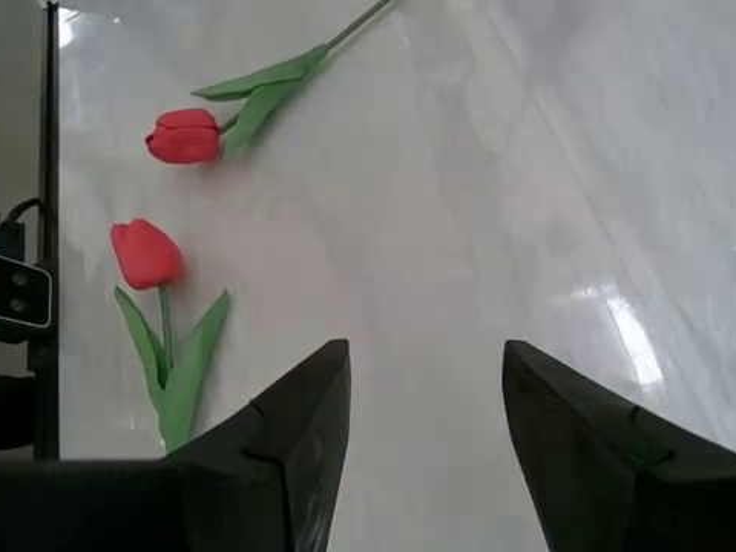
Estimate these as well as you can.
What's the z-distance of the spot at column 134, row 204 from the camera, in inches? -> 14.1 inches
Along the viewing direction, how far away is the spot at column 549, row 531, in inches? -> 3.2 inches
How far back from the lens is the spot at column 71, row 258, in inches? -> 14.1 inches
